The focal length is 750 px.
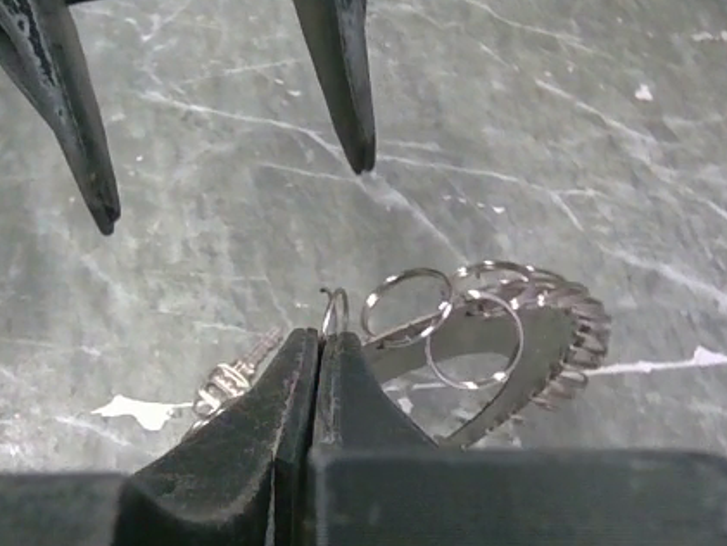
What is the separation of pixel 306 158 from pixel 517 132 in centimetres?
13.0

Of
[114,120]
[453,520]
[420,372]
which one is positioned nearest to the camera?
[453,520]

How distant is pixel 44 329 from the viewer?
0.39m

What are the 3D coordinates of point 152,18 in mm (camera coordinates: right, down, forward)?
(-138, -167, 484)

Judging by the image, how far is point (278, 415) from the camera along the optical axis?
9.9cm

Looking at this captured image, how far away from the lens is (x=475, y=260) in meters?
0.42

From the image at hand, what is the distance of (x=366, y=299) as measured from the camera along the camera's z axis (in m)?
0.40

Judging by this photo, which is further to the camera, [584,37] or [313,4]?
[584,37]

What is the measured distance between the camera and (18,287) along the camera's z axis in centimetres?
39.4

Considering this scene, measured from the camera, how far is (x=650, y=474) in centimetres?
3.4

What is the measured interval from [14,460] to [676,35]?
0.47 meters

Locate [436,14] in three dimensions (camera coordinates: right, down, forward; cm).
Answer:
(4.9, -17.3, 49.9)

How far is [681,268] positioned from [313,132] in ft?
0.74

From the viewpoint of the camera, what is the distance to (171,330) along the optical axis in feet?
1.27

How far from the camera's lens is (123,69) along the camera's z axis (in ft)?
1.52

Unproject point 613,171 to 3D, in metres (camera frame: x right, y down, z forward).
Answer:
(0.150, -0.061, 0.449)

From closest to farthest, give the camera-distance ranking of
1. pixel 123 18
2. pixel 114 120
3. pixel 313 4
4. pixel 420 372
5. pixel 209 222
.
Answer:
pixel 313 4 < pixel 420 372 < pixel 209 222 < pixel 114 120 < pixel 123 18

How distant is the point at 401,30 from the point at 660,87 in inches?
6.75

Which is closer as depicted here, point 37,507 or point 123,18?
point 37,507

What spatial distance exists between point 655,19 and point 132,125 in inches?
13.93

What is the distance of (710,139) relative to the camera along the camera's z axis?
46.5 centimetres

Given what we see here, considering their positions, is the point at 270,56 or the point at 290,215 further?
the point at 270,56

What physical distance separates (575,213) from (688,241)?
6.6 centimetres
